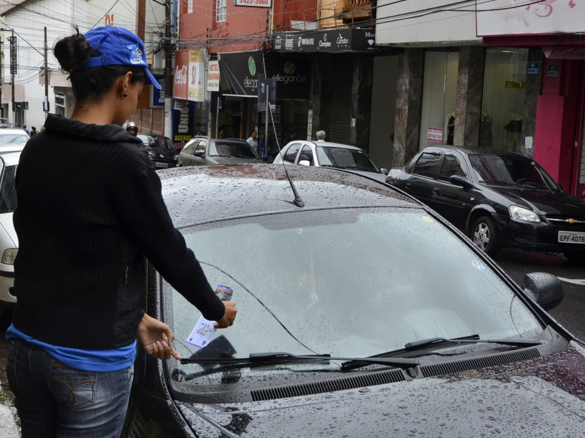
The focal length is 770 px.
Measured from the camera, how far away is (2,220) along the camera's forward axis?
7991mm

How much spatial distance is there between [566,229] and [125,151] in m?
10.2

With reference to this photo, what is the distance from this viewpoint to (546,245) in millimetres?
11195

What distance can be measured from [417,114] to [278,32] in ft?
22.6

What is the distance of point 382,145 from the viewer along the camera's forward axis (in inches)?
982

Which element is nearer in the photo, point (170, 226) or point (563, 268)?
point (170, 226)

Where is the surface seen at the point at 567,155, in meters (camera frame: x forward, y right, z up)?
(16.22, 5.78, 1.32)

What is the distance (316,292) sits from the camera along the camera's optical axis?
9.82ft

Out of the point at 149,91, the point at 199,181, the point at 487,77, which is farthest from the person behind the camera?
the point at 149,91

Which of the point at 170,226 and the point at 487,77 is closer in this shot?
the point at 170,226

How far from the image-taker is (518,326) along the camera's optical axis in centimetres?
316

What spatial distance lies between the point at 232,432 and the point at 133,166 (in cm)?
81

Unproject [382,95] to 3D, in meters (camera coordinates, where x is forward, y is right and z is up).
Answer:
(24.65, 2.89, 3.96)

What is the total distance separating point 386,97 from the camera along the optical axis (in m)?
24.6

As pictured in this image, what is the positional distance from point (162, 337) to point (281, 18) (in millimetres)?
25758

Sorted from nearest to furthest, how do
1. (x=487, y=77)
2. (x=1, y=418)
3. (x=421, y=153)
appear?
(x=1, y=418) → (x=421, y=153) → (x=487, y=77)

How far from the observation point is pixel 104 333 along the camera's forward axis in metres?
2.12

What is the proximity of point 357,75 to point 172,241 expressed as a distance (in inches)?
893

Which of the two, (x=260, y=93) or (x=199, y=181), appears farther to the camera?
(x=260, y=93)

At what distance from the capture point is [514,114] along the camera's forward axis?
18.3 meters

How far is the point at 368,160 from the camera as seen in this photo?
1737cm

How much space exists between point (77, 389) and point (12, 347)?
0.89ft

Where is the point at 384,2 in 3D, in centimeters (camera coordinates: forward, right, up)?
(2043, 243, 575)
